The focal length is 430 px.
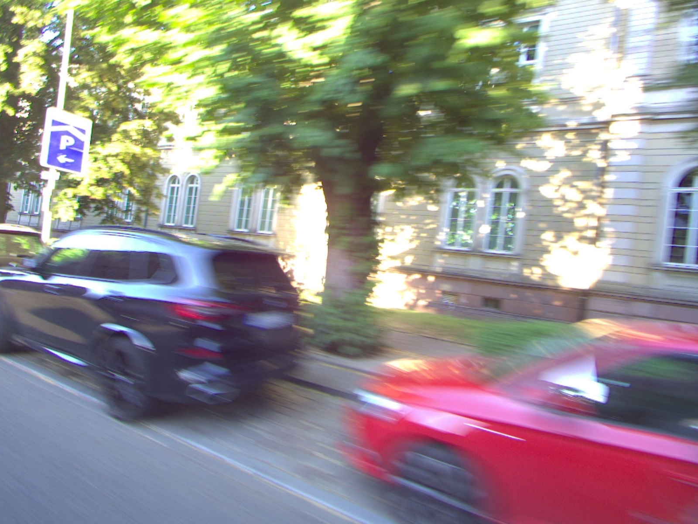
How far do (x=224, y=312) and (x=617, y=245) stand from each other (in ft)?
53.2

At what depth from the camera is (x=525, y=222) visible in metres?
18.0

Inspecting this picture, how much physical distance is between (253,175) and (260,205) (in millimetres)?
17697

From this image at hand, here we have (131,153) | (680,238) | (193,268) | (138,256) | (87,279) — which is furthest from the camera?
(680,238)

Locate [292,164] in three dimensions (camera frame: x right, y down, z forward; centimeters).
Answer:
(-91, -150, 689)

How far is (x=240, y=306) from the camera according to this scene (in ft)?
12.8

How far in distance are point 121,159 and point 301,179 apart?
822 centimetres

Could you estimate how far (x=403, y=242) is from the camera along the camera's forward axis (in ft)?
66.5

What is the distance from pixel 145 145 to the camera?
15094 mm

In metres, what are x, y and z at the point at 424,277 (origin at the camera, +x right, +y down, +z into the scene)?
(3.35, 0.68, 19.57)

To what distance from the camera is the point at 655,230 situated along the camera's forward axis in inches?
613

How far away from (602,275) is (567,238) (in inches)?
75.1

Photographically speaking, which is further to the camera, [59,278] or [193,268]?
[59,278]

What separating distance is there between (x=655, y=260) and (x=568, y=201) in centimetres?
355

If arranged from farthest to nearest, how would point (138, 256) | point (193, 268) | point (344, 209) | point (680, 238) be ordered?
point (680, 238)
point (344, 209)
point (138, 256)
point (193, 268)

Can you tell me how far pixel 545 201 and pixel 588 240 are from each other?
7.00 ft

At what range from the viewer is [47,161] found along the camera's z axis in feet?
36.0

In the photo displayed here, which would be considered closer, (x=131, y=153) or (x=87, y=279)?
(x=87, y=279)

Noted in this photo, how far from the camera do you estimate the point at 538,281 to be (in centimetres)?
1753

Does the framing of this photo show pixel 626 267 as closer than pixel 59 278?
No

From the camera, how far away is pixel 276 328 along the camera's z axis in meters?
4.23

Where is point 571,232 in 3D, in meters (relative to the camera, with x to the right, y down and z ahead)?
(8.60, -1.07, 17.23)

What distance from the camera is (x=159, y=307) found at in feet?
12.5
